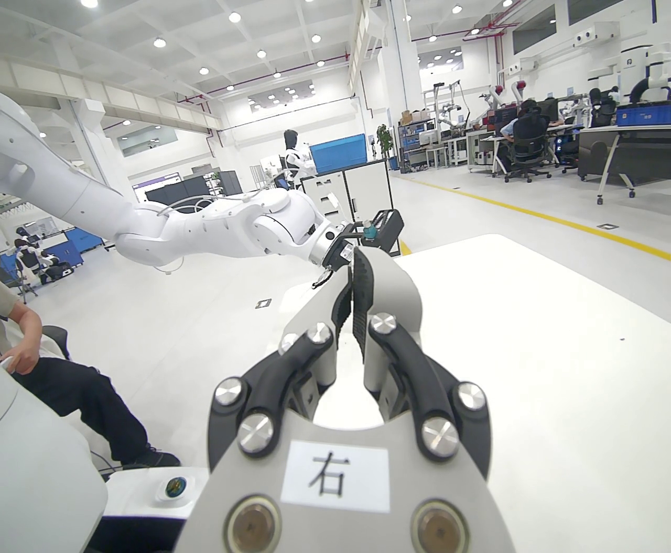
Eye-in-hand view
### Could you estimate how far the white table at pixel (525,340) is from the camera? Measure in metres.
Approximately 0.341 metres.

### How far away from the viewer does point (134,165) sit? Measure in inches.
It's 236.9 inches away.

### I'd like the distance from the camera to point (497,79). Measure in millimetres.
About 6135 millimetres.

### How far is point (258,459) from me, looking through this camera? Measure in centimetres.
Looks like 6.3 centimetres.

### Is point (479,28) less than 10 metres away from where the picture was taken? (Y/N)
Y

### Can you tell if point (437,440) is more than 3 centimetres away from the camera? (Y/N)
Y

